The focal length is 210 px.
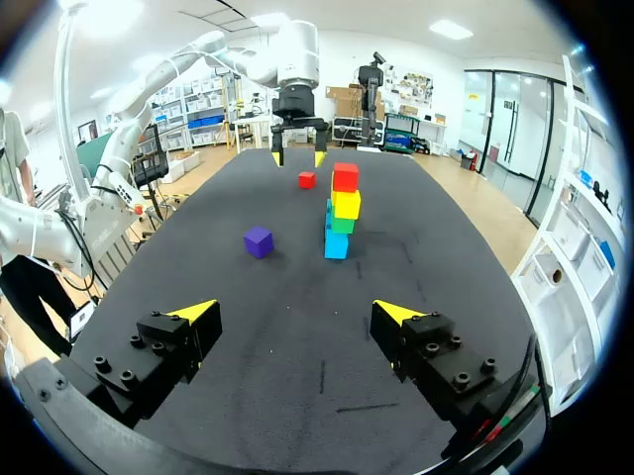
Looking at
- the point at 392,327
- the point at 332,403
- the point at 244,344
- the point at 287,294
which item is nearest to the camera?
the point at 392,327

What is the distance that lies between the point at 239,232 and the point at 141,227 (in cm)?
197.6

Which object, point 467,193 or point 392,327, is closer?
point 392,327

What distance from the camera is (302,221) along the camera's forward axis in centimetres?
37.1

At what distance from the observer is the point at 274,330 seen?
205 millimetres

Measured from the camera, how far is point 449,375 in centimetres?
3.9

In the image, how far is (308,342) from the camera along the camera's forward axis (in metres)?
0.193

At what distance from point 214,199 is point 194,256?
7.53 inches

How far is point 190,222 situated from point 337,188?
11.49 inches

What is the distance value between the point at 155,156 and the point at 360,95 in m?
3.473

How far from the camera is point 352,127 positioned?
3.436 metres

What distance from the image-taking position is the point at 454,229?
1.143 feet

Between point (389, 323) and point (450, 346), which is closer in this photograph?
point (450, 346)

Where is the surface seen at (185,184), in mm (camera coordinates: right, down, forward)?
(-1596, -627, 2475)

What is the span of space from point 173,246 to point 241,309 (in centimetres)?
18.6

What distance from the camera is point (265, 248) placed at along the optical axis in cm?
29.5

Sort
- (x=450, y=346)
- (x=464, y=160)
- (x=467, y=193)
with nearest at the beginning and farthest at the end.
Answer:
(x=450, y=346)
(x=467, y=193)
(x=464, y=160)

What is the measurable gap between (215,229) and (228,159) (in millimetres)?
3253

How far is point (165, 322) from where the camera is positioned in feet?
0.198

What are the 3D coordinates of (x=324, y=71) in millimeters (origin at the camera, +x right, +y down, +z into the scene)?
(419, -3199, 3303)

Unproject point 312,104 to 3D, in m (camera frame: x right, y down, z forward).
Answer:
(0.019, -0.274, 0.394)

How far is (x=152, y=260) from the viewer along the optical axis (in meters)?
0.282

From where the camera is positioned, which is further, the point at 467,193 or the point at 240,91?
the point at 240,91
